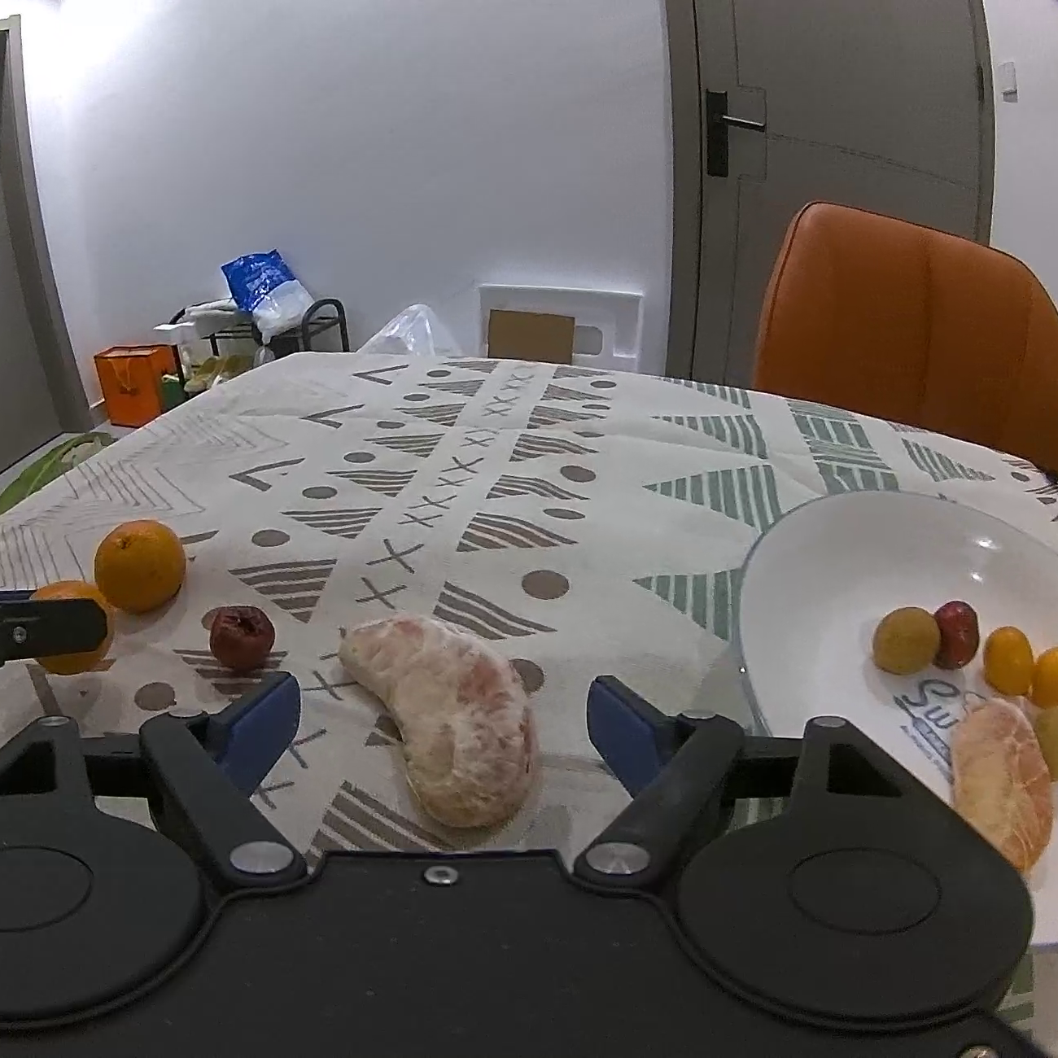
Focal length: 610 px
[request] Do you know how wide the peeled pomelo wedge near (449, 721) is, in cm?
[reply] Somewhere near 4.1cm.
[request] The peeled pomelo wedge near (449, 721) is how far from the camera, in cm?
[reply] It's roughly 17.6cm from the lens.
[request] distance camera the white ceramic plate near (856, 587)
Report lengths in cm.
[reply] Estimated at 20.1cm.
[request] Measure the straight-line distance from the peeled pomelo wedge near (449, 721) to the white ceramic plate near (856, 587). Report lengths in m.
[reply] I get 0.169m.
